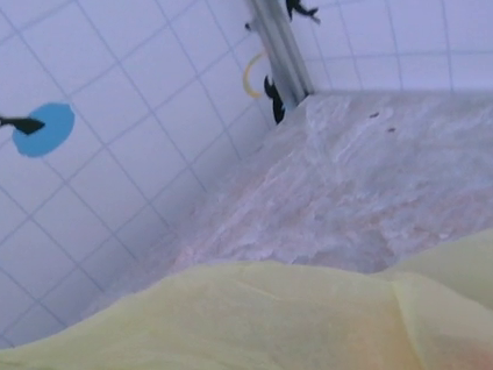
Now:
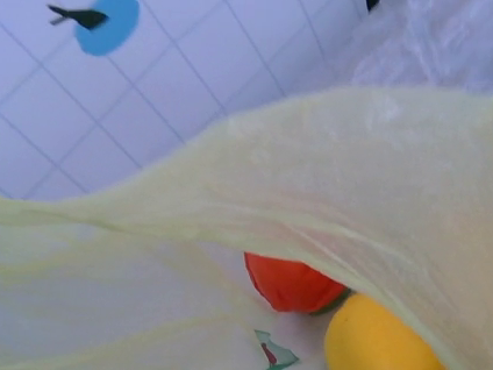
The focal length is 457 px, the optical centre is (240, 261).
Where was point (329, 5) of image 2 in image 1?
[242, 117]
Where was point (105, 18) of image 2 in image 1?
[42, 125]
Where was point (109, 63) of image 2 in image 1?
[44, 163]
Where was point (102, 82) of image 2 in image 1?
[37, 180]
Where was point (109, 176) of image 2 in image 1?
[39, 265]
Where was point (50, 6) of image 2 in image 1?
out of view
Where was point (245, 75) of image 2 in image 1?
[170, 174]
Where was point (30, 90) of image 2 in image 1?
out of view
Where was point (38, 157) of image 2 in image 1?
out of view
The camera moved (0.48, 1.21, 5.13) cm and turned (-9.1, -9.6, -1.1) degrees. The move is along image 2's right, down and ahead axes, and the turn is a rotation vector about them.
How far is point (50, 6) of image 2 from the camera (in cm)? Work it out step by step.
In image 1: out of view, so can't triangulate
Estimated depth ~ 47.6 cm
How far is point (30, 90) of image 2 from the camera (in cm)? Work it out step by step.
In image 1: out of view, so can't triangulate
Estimated depth ~ 49.9 cm
